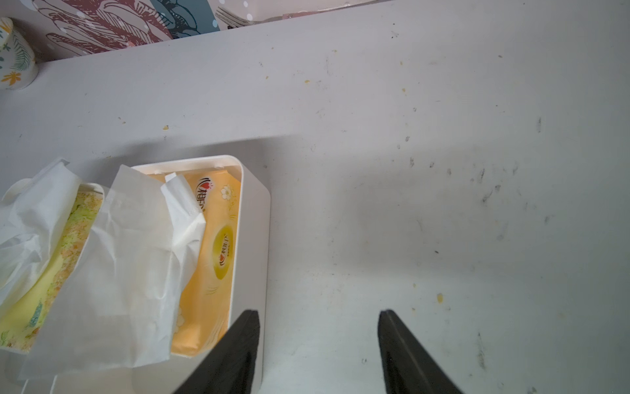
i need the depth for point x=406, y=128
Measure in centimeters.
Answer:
roughly 22.8 cm
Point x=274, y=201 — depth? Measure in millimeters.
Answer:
roughly 228 mm
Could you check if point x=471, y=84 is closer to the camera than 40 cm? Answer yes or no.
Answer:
yes
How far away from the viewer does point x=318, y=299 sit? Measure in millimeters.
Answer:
roughly 191 mm
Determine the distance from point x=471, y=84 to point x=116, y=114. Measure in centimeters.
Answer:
roughly 45.6 cm
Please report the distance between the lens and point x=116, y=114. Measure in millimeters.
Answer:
roughly 314 mm
